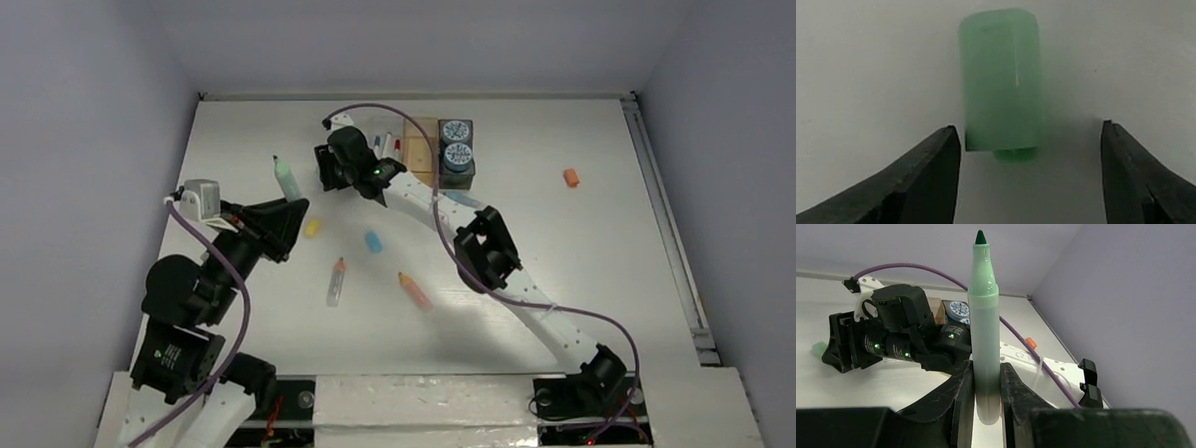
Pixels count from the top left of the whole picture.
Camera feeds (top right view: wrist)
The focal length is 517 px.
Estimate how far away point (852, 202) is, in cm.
9.1
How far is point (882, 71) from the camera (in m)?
0.170
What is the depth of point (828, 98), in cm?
17.3
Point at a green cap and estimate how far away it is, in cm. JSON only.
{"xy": [1004, 78], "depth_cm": 13.8}
